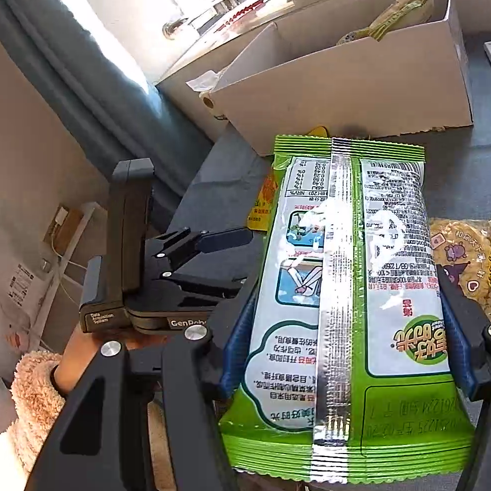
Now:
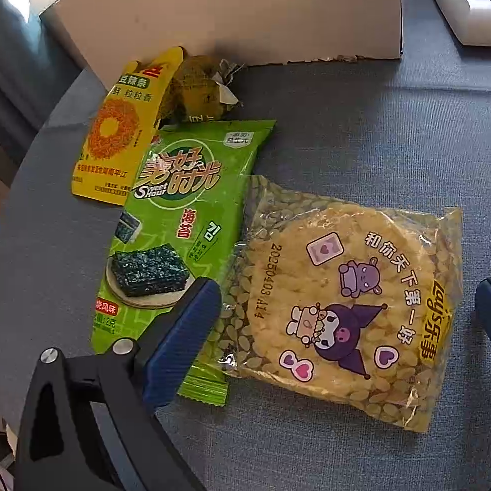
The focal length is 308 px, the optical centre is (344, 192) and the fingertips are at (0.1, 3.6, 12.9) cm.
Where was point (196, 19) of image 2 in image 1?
[326, 106]
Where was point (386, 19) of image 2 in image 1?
[459, 102]
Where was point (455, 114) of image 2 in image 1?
out of view
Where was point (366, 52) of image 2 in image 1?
[449, 122]
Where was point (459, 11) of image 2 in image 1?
out of view
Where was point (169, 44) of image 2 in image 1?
[312, 124]
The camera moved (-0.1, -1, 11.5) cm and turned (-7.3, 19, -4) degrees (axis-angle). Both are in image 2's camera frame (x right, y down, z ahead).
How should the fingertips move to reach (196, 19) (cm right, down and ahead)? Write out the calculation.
Same point in image 1: (326, 106)
Lens distortion: too large to triangulate
Depth by eye ≈ 17.2 cm
Right of the camera ≈ -10.4 cm
Down from the camera ≈ -12.1 cm
Offset = (right, down, depth) − fingertips = (-10.4, -12.1, 17.2) − (0.1, 3.6, 12.9) = (-10.5, -15.7, 4.3) cm
Between the fingers? no
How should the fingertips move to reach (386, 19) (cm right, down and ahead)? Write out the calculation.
Same point in image 1: (459, 102)
Lens distortion: too large to triangulate
Depth by eye ≈ 16.9 cm
Right of the camera ≈ 2.6 cm
Down from the camera ≈ -10.8 cm
Offset = (right, down, depth) − fingertips = (2.6, -10.8, 16.9) − (0.1, 3.6, 12.9) = (2.5, -14.4, 4.0) cm
Between the fingers? no
